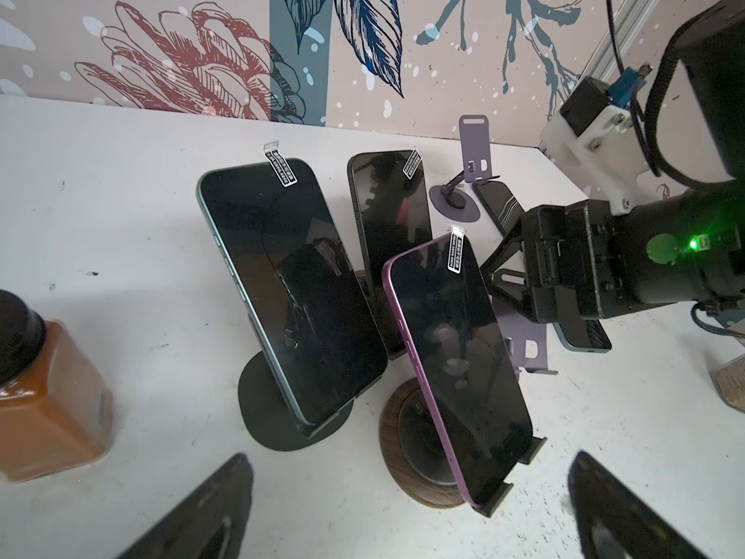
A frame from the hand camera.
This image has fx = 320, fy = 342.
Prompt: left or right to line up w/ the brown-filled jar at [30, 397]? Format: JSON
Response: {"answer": "left"}

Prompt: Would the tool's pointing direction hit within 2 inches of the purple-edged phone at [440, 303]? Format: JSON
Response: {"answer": true}

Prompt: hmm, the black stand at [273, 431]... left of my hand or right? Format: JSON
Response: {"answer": "left"}

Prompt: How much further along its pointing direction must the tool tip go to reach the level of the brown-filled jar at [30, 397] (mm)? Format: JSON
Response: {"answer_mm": 41}

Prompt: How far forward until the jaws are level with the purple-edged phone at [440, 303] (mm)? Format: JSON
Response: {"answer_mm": 105}

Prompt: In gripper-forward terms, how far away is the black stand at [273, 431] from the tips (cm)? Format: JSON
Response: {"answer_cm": 10.0}

